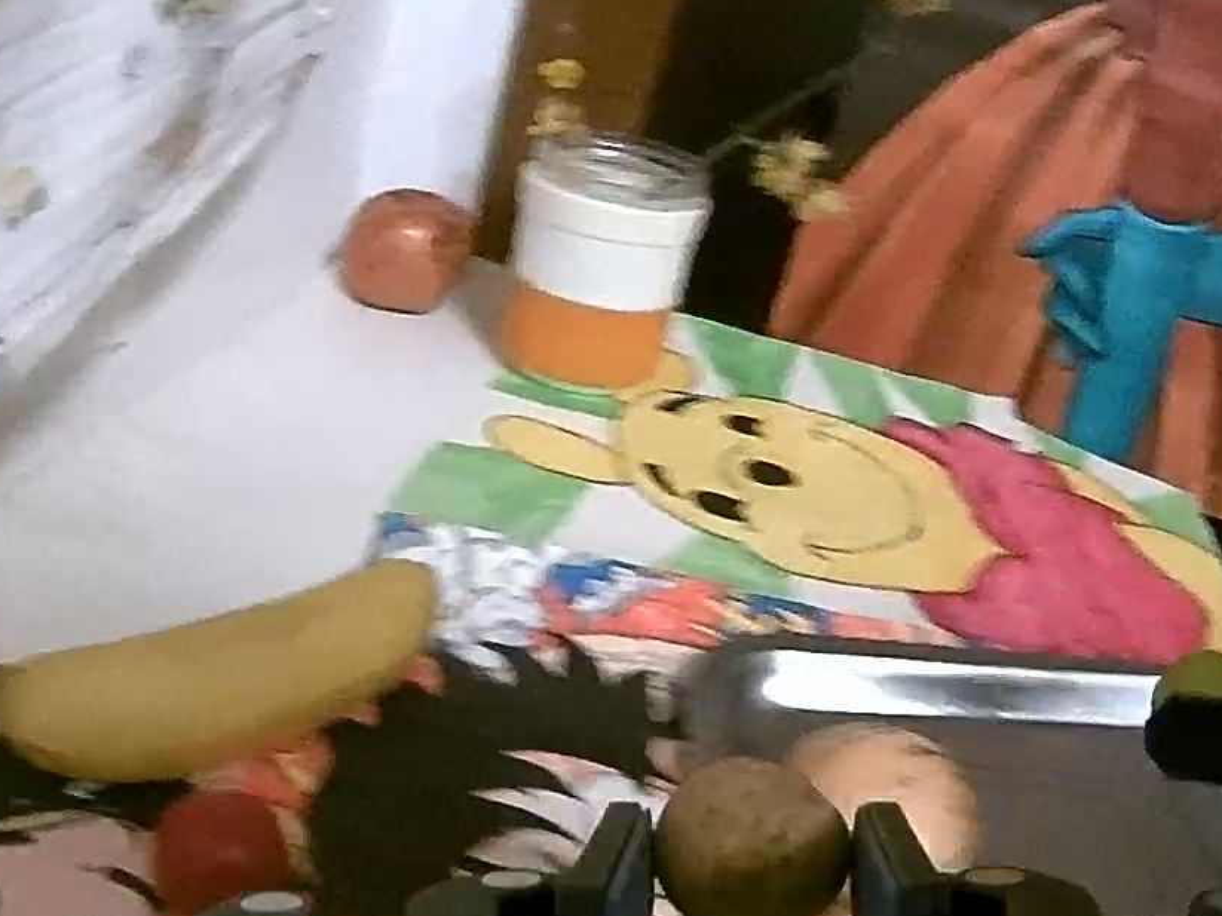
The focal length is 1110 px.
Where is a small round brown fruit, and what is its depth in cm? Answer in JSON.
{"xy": [749, 845], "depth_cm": 15.1}
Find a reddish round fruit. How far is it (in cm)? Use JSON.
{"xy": [403, 251], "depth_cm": 49.1}
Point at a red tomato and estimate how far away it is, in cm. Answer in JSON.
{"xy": [221, 845], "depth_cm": 20.5}
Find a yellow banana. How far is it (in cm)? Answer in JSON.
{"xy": [207, 674], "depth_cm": 23.8}
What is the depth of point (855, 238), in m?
0.77
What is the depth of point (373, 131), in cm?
53.1
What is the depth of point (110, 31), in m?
0.25
